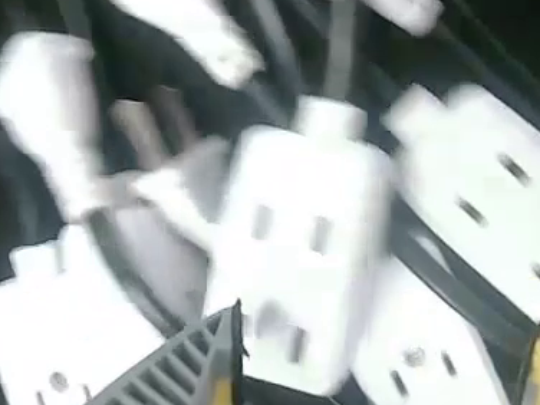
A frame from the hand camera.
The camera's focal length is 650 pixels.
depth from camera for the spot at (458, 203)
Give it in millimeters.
146
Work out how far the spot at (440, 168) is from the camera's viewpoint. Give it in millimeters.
147
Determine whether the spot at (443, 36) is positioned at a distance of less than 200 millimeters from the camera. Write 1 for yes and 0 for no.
1
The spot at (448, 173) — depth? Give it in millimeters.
147
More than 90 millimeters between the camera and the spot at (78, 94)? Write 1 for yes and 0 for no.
1
